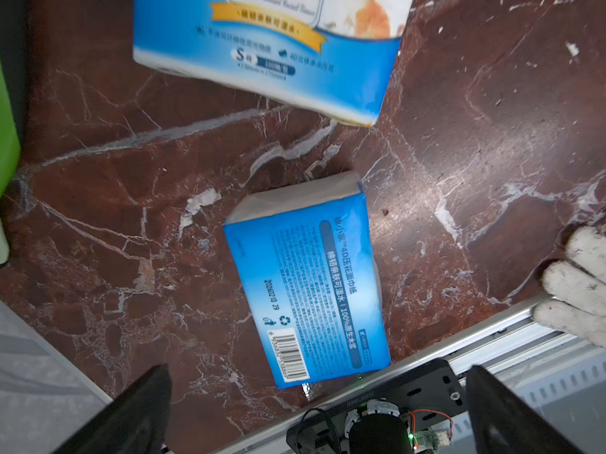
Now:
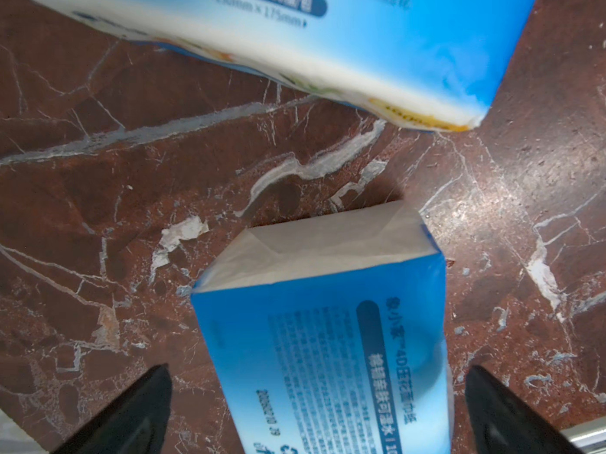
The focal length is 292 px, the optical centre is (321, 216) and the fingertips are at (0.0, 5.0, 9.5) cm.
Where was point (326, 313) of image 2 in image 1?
[302, 229]
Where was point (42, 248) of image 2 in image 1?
[97, 218]
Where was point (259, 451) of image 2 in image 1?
[266, 323]
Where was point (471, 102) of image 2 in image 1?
[368, 112]
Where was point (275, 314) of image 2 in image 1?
[274, 232]
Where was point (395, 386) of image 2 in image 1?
[343, 270]
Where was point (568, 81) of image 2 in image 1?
[447, 92]
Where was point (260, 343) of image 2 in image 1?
[266, 250]
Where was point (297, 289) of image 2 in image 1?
[286, 217]
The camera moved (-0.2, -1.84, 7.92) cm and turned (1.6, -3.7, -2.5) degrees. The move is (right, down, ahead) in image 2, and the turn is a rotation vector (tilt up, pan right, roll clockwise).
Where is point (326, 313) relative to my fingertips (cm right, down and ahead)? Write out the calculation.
In image 1: (302, 229)
Lens distortion: small
Corrected for the turn = (302, 229) rotated by (-1.6, 3.7, 2.5) degrees = (320, 237)
Disparity in y = 237 - 313 = -76 px
Pixels from centre = 237 - 216 = 21 px
Depth = (focal length × move down - pixels from centre × move ahead) / disparity = (292 × (-1.84) - 21 × 7.92) / (-76) = (-537.28 - 166.32) / (-76) = -703.6 / (-76) = 9.3 cm
Right of the camera ≈ 0.2 cm
Down from the camera ≈ 2.9 cm
From the fingertips = (right, down, depth) - fingertips = (0.2, 2.9, 9.3) - (0.0, 5.0, 9.5) = (0.2, -2.1, -0.2) cm
Between the fingers? no
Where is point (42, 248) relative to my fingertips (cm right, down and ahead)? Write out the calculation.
In image 1: (97, 218)
Lens distortion: small
Corrected for the turn = (97, 218) rotated by (-1.6, 3.7, 2.5) degrees = (125, 217)
Disparity in x = 125 - 42 = 83 px
Pixels from centre = 125 - 321 = -196 px
Depth = (focal length × move right - pixels from centre × move ahead) / disparity = (292 × (-0.2) - (-196) × 7.92) / 83 = (-58.4 - (-1552.32)) / 83 = 1493.92 / 83 = 18.0 cm
Right of the camera = (x - centre x) × depth / focal length = (42 - 321) × 18.0 / 292 = -17.2 cm
Down from the camera = (y - centre y) × depth / focal length = (248 - 216) × 18.0 / 292 = 2.0 cm
From the fingertips = (right, down, depth) - fingertips = (-17.2, 2.0, 18.0) - (0.0, 5.0, 9.5) = (-17.2, -3.0, 8.5) cm
Between the fingers? no
